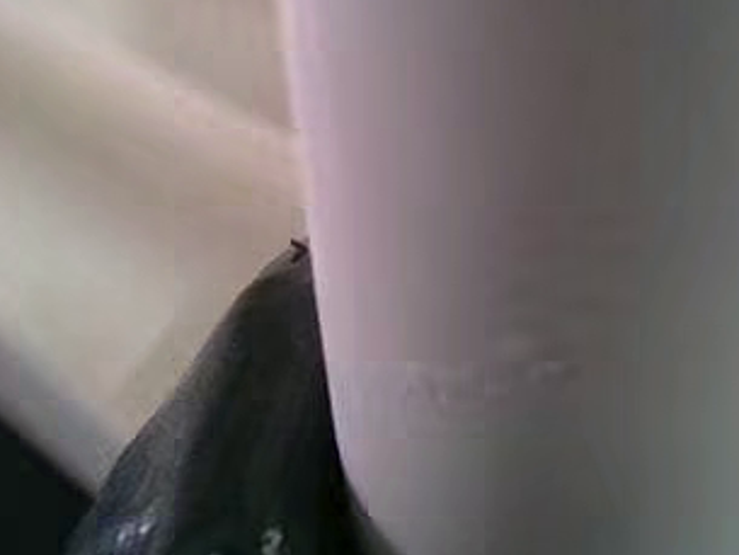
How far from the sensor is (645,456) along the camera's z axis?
5.3cm

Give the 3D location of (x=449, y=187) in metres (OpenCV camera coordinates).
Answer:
(0.004, -0.005, 0.051)

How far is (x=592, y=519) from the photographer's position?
0.056 m

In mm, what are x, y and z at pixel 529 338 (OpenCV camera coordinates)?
(9, 3, 52)

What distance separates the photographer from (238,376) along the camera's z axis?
67 millimetres

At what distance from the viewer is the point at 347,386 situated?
0.204 ft

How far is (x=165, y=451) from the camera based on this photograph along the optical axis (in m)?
0.065

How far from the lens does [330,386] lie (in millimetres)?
65

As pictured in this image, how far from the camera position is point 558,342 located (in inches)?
2.03

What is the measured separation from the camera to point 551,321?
0.168 feet

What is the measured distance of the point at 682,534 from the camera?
5.5cm

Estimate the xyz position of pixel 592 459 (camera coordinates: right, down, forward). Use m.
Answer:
(0.012, 0.010, 0.054)
